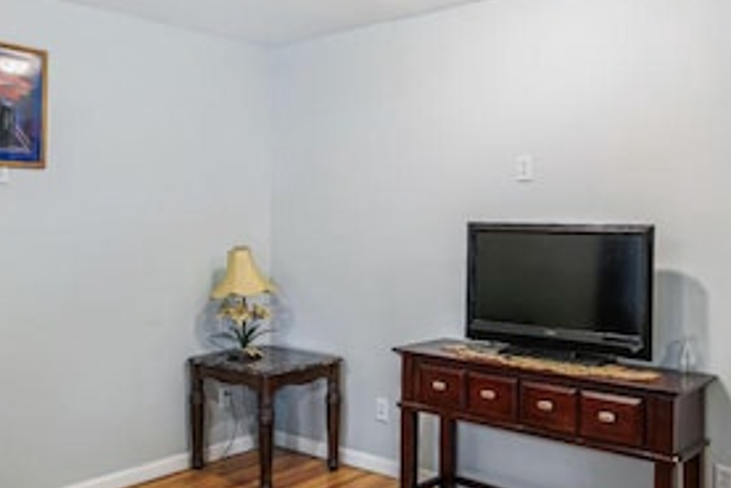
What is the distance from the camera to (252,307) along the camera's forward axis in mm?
4327

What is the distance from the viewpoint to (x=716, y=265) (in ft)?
9.99

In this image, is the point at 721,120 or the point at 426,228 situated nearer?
the point at 721,120

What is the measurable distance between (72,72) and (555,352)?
8.07 feet

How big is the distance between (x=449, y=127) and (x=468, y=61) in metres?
0.32

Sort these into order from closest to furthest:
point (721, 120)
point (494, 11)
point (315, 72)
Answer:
point (721, 120) → point (494, 11) → point (315, 72)

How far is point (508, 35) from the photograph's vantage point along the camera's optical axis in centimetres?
356

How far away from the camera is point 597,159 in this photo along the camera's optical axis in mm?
3324

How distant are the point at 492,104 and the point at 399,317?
3.79ft

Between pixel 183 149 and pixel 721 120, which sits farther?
pixel 183 149

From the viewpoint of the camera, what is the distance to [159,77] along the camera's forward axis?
3.94 m

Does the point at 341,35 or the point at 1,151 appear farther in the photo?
the point at 341,35

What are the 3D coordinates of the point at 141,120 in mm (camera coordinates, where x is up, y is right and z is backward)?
(625, -1132, -3863)

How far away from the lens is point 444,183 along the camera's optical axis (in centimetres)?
381

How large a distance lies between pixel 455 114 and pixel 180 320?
1762 millimetres

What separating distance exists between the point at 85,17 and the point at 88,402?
1817 mm

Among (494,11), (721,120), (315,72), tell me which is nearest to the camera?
(721,120)

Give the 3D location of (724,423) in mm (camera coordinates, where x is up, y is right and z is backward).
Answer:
(-653, 1307, -3036)

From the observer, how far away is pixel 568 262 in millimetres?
3166

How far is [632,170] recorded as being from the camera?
323cm

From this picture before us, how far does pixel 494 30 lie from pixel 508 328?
4.42 feet

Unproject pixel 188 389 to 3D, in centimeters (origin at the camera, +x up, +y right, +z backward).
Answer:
(-76, -94, -413)

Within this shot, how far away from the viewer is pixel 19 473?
11.2ft
